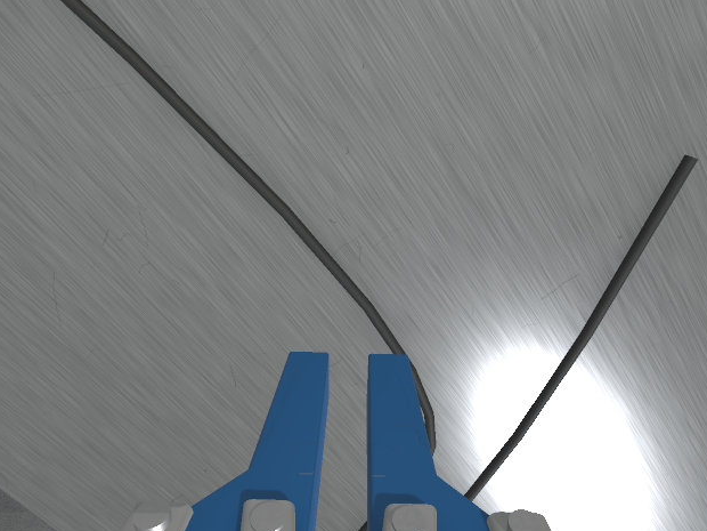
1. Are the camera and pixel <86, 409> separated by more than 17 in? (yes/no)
no
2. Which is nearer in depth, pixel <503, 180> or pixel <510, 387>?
pixel <503, 180>
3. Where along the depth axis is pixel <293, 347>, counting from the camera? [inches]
6.5
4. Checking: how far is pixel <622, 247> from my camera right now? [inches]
5.9
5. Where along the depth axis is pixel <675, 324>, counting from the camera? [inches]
6.3
